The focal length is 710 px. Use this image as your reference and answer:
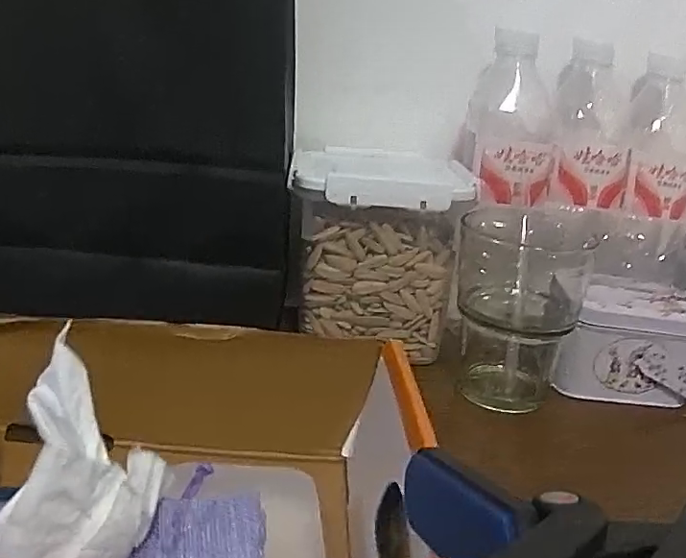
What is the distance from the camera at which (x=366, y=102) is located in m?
0.535

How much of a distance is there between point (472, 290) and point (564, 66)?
20.1 cm

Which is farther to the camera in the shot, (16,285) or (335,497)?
(16,285)

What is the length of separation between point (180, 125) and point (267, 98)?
5.7cm

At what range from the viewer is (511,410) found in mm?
434

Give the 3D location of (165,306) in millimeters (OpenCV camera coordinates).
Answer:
(-116, 18, 458)

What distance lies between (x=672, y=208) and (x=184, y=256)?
0.361 meters

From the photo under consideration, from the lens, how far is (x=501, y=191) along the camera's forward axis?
1.587ft

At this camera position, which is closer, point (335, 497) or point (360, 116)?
point (335, 497)

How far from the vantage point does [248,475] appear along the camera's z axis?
272mm

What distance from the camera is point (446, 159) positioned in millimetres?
547

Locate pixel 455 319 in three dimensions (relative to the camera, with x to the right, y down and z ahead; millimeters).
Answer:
(78, 27, 488)

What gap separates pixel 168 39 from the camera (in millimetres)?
410

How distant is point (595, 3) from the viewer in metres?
0.507

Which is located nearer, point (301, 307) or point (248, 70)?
point (248, 70)

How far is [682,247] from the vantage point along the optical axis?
518 mm

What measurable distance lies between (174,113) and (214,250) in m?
0.090
